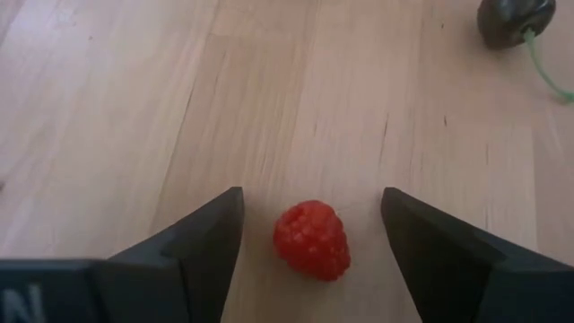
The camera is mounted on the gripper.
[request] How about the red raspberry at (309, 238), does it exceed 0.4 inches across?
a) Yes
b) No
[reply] a) Yes
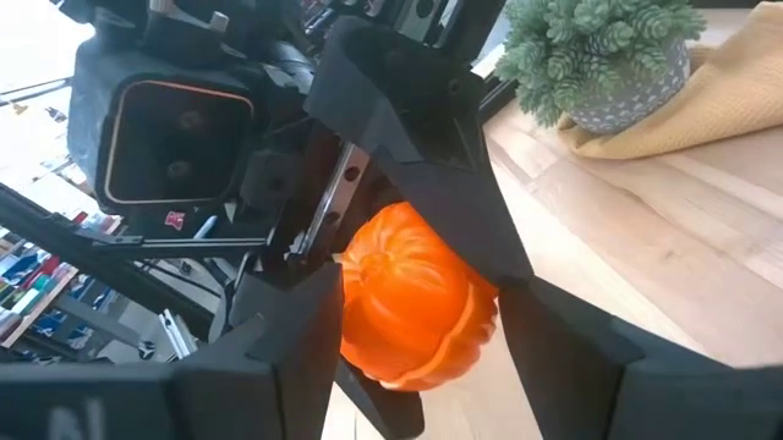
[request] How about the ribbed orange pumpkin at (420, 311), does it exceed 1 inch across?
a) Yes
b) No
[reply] a) Yes
